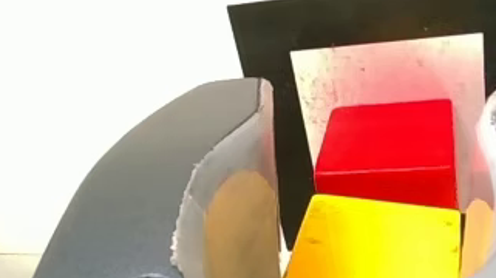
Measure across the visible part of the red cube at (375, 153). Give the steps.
Physical size ≈ 4.0 cm
Edges: (319, 153), (455, 153)
Apparent size = 455 − 319 = 136 px
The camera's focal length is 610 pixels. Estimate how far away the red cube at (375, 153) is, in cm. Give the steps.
Depth = focal length × physical size / apparent size = 610 × 4.0 / 136 = 17.9 cm
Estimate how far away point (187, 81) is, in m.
0.217
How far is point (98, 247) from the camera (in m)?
0.079
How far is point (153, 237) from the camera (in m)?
0.079
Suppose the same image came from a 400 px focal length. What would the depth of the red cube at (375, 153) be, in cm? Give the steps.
Depth = focal length × physical size / apparent size = 400 × 4.0 / 136 = 11.8 cm
